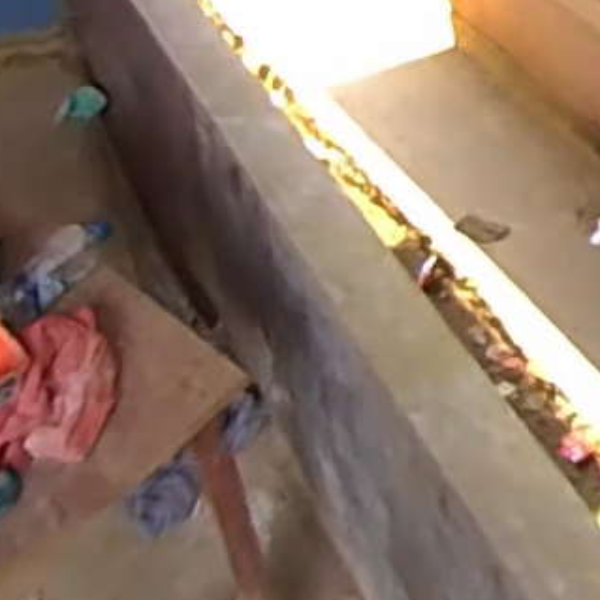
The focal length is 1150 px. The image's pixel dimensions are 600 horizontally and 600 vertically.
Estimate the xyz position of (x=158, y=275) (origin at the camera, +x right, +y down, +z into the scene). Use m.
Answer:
(-0.290, -0.053, 2.402)

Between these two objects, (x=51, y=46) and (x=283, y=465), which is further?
(x=51, y=46)

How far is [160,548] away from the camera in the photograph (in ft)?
6.045

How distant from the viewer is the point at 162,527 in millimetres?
1864

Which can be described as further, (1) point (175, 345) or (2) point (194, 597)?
(2) point (194, 597)

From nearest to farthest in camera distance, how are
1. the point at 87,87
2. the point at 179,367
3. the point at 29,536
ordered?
the point at 29,536, the point at 179,367, the point at 87,87

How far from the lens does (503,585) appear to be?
1.159 metres

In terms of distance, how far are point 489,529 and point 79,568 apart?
851 millimetres

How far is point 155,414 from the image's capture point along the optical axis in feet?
4.391

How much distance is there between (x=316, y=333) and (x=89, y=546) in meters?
0.549

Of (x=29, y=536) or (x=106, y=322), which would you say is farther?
(x=106, y=322)

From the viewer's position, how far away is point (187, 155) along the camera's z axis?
2083 millimetres

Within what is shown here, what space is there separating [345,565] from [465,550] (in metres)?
0.528

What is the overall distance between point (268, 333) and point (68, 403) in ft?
1.992

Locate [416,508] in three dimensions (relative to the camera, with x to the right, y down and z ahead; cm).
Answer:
(13.7, 24.2, 137.1)

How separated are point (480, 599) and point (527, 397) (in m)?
1.602

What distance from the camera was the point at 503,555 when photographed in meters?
1.163

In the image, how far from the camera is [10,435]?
4.191ft

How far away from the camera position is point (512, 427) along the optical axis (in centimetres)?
125.3

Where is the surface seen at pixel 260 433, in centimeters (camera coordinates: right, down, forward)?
(-6.4, 22.0, 196.3)

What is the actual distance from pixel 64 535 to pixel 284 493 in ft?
1.132

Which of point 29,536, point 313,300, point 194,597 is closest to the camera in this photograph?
point 29,536

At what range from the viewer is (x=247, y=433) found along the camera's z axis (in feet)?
6.437
